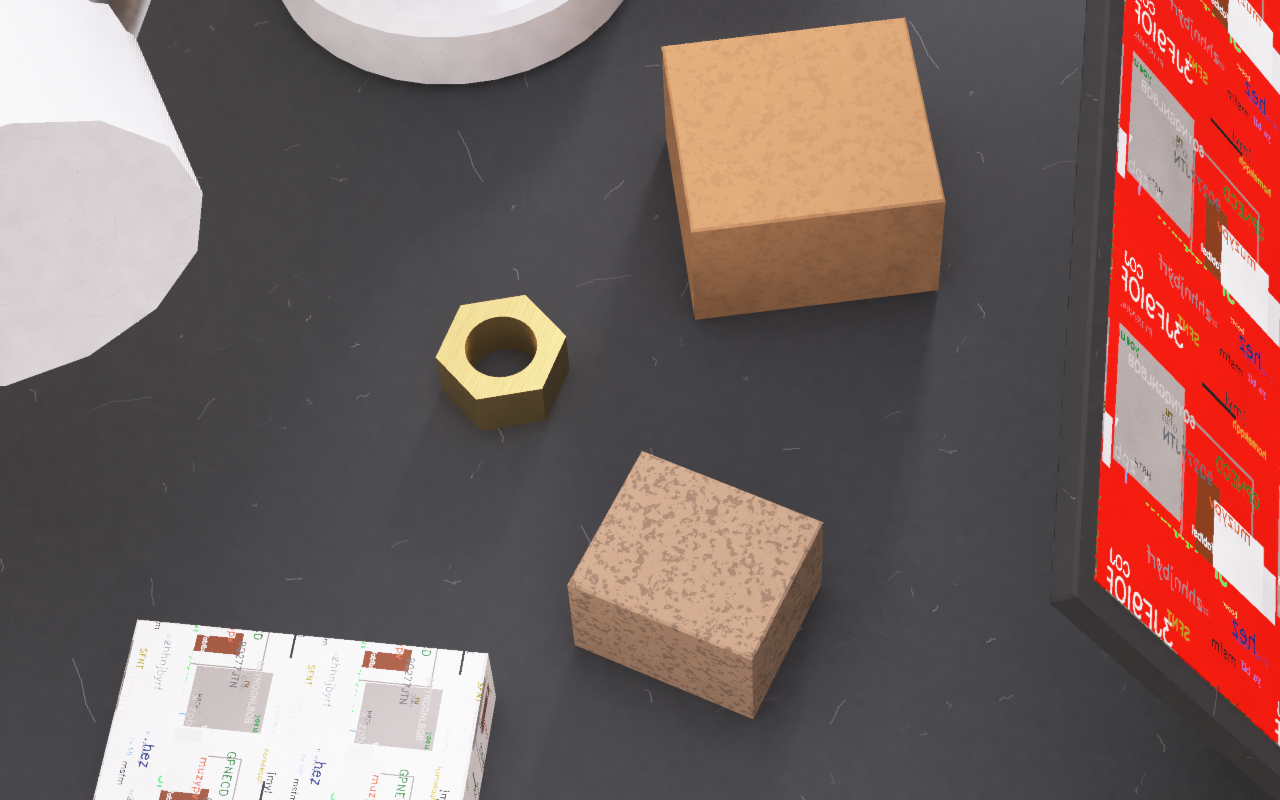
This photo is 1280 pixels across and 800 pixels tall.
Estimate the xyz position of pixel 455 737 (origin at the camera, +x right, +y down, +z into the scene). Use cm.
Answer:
(-5.7, 10.3, 90.5)

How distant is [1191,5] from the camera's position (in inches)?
35.28

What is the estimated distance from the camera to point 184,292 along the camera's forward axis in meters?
1.036

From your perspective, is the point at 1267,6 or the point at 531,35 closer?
the point at 1267,6

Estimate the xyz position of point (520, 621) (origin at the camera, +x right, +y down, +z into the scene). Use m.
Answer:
(-0.039, 0.072, 0.961)

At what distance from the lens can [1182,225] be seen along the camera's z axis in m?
0.853

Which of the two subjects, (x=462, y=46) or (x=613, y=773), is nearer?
(x=613, y=773)

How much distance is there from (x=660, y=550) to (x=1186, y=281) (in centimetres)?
18.8

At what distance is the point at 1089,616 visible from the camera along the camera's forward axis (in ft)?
2.478

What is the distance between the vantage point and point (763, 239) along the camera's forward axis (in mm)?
984

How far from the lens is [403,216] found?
3.443ft

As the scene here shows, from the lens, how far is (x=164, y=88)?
3.558 feet

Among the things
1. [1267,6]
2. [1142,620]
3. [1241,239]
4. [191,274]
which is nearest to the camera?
[1142,620]

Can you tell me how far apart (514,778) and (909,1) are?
1.120ft

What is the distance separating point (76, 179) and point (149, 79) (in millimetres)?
49

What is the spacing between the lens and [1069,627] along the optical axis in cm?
95.2

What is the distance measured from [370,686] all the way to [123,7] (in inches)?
9.17
